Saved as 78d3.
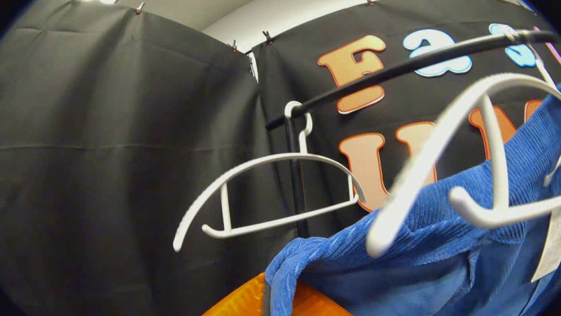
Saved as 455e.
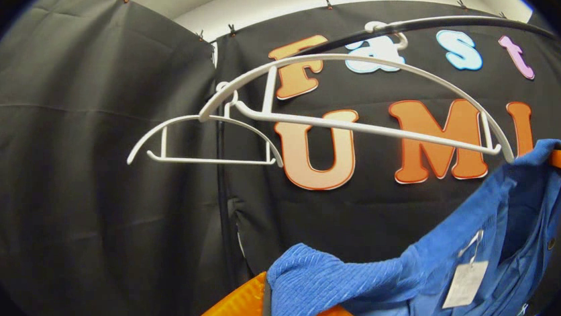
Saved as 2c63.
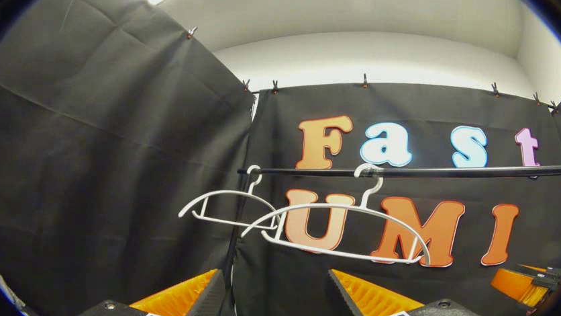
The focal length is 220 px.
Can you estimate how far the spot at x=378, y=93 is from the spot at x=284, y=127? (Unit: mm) 584
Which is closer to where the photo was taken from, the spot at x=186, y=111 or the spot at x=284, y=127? spot at x=186, y=111
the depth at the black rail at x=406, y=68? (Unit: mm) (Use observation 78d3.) 191
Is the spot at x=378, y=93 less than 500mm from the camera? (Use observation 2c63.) No.
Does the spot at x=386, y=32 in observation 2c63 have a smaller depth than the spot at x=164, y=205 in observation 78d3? No.
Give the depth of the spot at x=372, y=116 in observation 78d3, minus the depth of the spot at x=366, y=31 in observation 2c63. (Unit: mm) -1375
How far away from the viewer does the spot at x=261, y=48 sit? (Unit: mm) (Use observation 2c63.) 2651
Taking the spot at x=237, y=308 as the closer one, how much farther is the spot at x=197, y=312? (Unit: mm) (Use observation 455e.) 502
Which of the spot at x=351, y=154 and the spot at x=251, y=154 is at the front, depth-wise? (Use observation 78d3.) spot at x=351, y=154
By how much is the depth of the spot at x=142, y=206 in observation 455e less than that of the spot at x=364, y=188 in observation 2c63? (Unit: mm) 300
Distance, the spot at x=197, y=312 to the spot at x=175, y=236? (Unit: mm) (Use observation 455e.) 377
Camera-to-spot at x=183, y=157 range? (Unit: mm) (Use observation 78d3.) 578
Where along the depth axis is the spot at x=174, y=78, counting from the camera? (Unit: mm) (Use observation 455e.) 814
